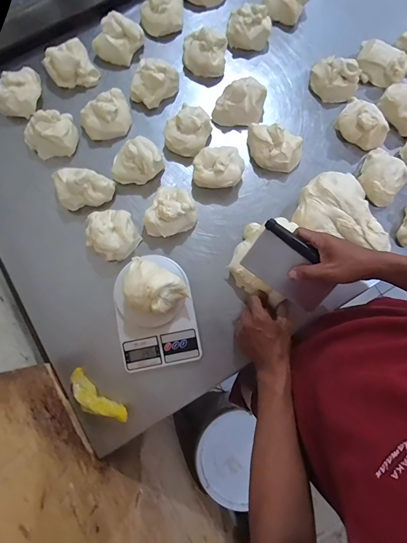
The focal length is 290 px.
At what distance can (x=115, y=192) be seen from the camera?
0.627 metres

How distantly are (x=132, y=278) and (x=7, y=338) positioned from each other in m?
0.276

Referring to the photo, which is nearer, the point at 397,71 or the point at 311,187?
the point at 311,187

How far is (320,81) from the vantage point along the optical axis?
652 millimetres

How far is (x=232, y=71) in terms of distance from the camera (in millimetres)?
702

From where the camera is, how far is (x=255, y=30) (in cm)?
66.6

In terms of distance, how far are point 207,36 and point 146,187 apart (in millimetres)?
364

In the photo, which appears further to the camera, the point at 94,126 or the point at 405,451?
the point at 94,126

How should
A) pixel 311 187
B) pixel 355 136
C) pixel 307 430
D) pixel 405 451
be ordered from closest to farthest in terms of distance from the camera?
pixel 405 451 → pixel 307 430 → pixel 311 187 → pixel 355 136

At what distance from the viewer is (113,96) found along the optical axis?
626mm

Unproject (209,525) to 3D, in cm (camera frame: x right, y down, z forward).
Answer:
(1.7, 77.6, 88.9)

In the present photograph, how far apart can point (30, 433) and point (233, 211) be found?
1.716 ft

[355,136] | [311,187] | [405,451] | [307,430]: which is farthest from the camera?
[355,136]

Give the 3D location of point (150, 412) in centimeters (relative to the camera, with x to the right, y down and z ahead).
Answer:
(-10.4, 27.3, 56.5)

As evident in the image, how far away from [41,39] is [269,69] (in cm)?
61.4

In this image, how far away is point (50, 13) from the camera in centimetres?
70.5

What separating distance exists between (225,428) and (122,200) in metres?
0.810

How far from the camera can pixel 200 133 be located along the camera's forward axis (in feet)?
2.068

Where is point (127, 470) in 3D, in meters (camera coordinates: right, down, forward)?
(-0.164, 0.430, 0.630)

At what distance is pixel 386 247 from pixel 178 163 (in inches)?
18.19

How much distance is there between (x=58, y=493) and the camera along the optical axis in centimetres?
41.6

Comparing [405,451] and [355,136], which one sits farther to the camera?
[355,136]

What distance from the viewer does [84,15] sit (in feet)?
2.618
